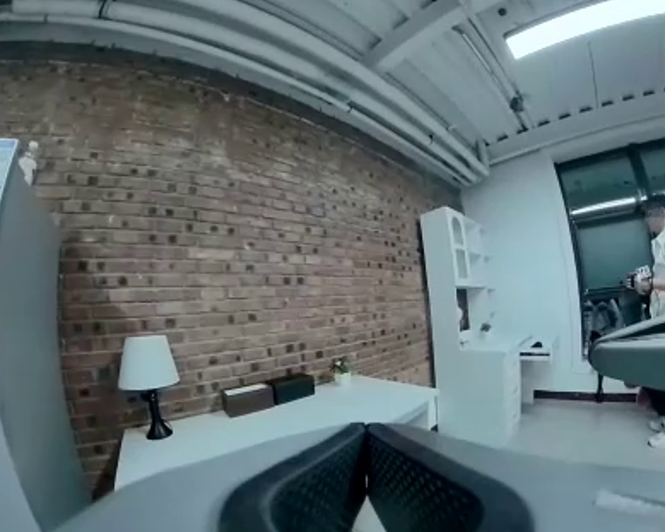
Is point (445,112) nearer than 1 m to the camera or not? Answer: No
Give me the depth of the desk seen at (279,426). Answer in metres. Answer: 0.848 m
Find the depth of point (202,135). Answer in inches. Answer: 49.3 in
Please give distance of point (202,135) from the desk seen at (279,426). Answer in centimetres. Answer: 141.5 cm
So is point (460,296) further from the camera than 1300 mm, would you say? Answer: Yes
